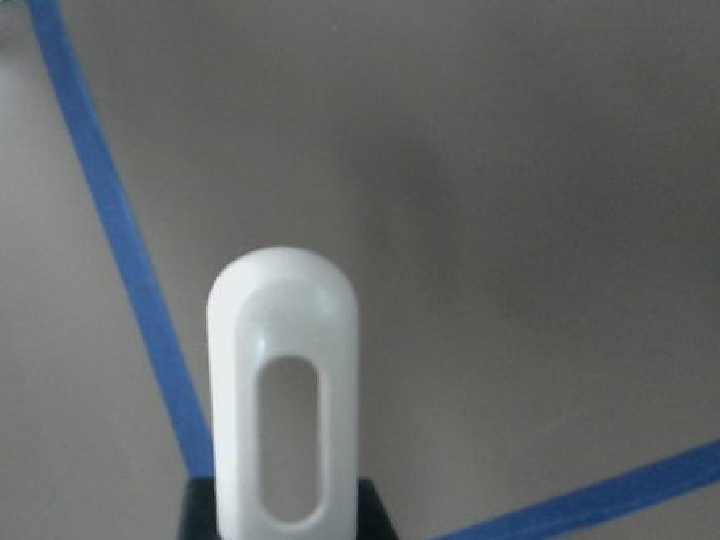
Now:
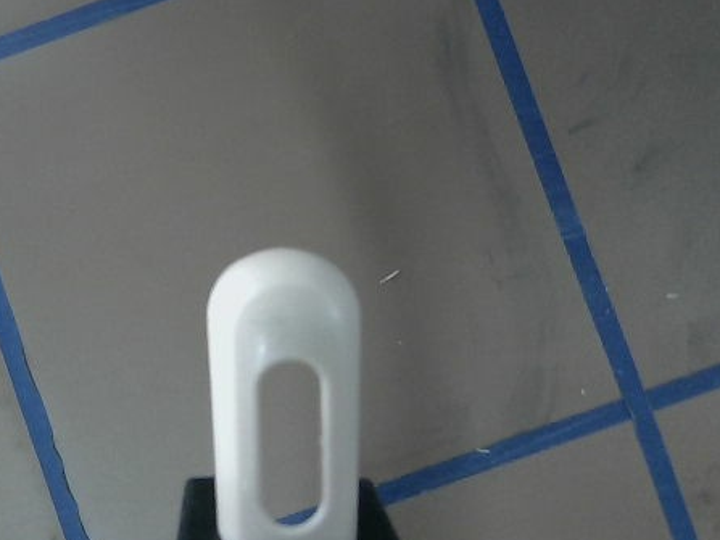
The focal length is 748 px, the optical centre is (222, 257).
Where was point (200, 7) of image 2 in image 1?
[705, 517]
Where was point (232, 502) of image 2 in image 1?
moved
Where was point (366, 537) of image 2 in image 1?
on the gripper
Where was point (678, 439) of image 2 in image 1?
out of view
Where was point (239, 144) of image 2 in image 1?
out of view
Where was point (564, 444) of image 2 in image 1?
out of view
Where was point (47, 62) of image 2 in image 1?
out of view
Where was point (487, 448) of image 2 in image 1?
out of view
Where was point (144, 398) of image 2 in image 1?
out of view
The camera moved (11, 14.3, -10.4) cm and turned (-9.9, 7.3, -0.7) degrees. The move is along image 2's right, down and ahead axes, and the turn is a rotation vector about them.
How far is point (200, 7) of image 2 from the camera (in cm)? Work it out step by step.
In image 1: (705, 517)
Lens distortion: small
Corrected for the turn = (705, 517) rotated by (9.9, -7.3, 0.7) degrees = (561, 371)
Shift in y = 371 − 7 = 364 px
Pixels from centre = 371 − 257 = 114 px
Depth = (focal length × move down − pixels from centre × move ahead) / shift = (748 × 14.3 − 114 × (-10.4)) / 364 = (10696.4 − (-1185.6)) / 364 = 11882 / 364 = 32.6 cm
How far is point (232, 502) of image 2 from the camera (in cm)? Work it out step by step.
In image 1: it moved, so can't triangulate
Depth by eye ≈ 13.1 cm
